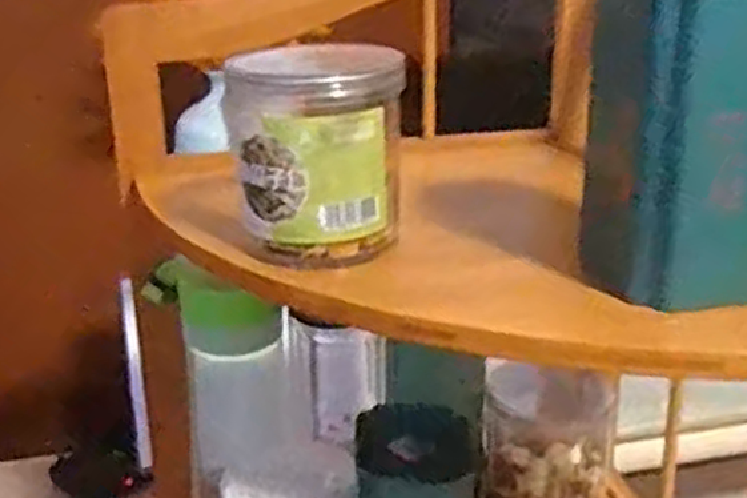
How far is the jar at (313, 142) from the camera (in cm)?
46.0
